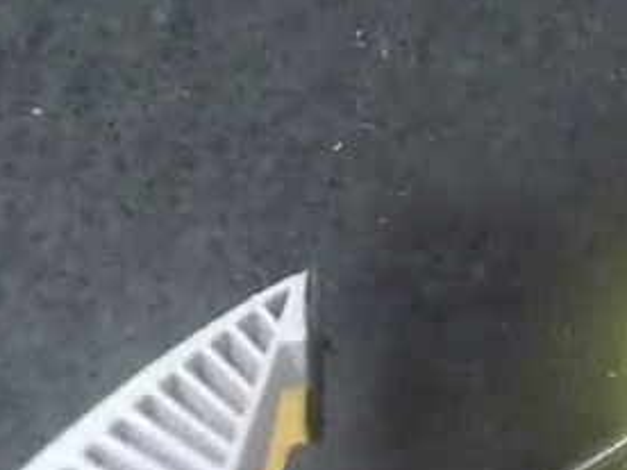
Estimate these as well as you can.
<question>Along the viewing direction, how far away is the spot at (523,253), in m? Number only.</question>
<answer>0.15</answer>
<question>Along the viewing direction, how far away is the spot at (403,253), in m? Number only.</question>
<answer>0.15</answer>
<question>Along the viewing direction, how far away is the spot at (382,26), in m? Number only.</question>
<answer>0.15</answer>
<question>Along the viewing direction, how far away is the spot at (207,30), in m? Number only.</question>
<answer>0.15</answer>
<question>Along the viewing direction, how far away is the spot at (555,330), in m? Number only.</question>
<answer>0.15</answer>
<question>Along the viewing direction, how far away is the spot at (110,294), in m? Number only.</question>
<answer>0.15</answer>
